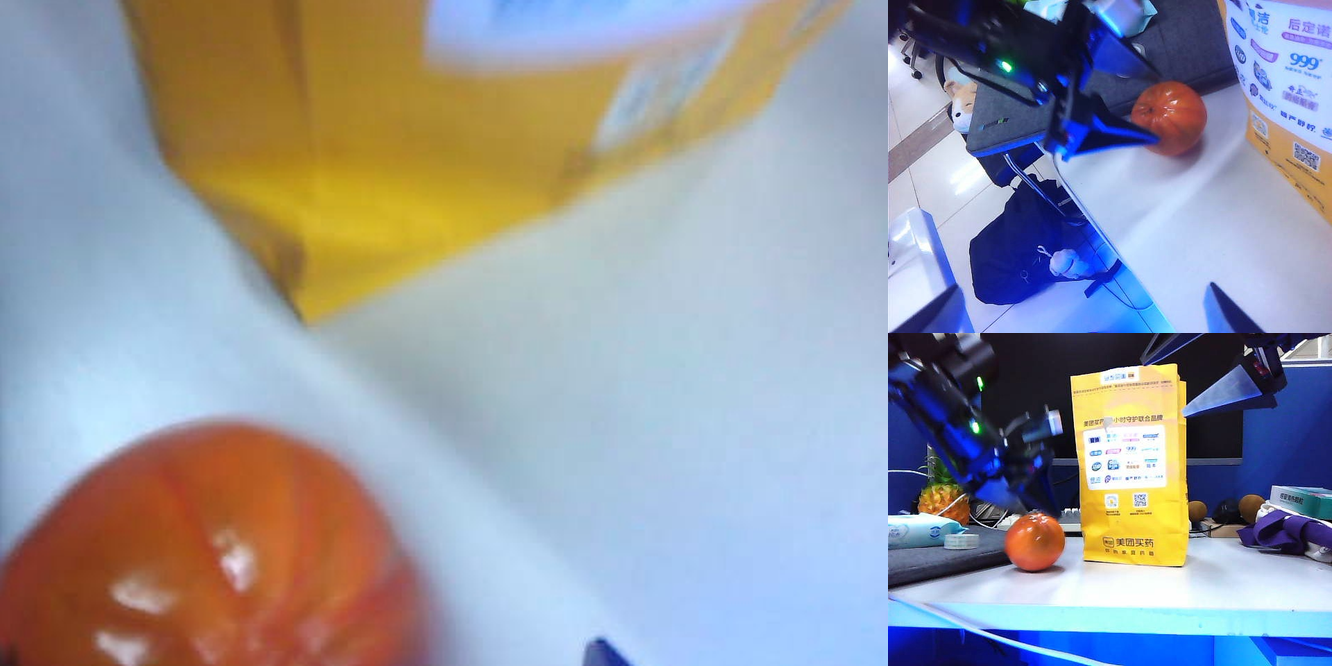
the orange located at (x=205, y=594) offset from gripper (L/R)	left by 0.013 metres
